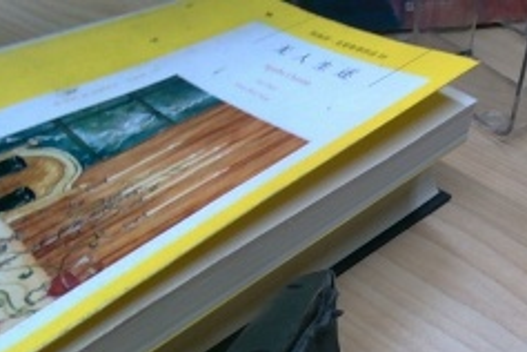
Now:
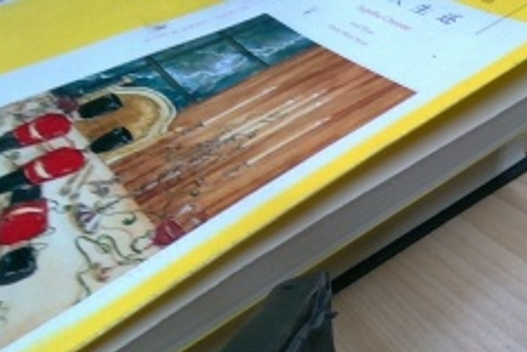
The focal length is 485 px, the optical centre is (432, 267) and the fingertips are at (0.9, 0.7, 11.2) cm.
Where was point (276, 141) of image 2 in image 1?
[176, 192]
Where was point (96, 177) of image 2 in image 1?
out of view
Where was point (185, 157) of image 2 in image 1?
[87, 211]
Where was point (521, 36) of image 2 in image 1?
[408, 87]
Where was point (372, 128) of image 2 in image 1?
[265, 176]
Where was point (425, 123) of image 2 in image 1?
[314, 170]
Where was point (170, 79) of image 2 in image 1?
[77, 139]
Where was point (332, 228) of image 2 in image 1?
[228, 272]
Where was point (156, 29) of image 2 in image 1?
[67, 93]
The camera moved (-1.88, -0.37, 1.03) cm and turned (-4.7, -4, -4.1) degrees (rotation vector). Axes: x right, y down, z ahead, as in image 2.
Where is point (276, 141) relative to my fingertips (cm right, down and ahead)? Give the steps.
Match in image 1: (176, 192)
Lens distortion: small
Without the rotation = (176, 192) rotated by (4.7, 4, 4.1) degrees = (221, 137)
Parallax in x = 221 - 276 = -55 px
Pixels from centre = 221 - 432 = -211 px
Depth = (focal length * move right - pixels from centre * move ahead) / parallax = (485 * (-1.88) - (-211) * 1.03) / (-55) = (-911.8 - (-217.33)) / (-55) = -694.47 / (-55) = 12.6 cm
Right of the camera = (x - centre x) * depth / focal length = (276 - 432) * 12.6 / 485 = -4.1 cm
Down from the camera = (y - centre y) * depth / focal length = (141 - 267) * 12.6 / 485 = -3.3 cm
From the fingertips = (right, down, depth) - fingertips = (-4.1, -3.3, 12.6) - (0.9, 0.7, 11.2) = (-5.0, -4.0, 1.4) cm
Between the fingers? no
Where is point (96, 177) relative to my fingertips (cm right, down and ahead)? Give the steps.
Match in image 1: out of view, so can't triangulate
Depth by eye ≈ 11.8 cm
Right of the camera = (x - centre x) * depth / focal length = (96 - 432) * 11.8 / 485 = -8.2 cm
Down from the camera = (y - centre y) * depth / focal length = (177 - 267) * 11.8 / 485 = -2.2 cm
From the fingertips = (right, down, depth) - fingertips = (-8.2, -2.2, 11.8) - (0.9, 0.7, 11.2) = (-9.1, -2.9, 0.6) cm
Between the fingers? no
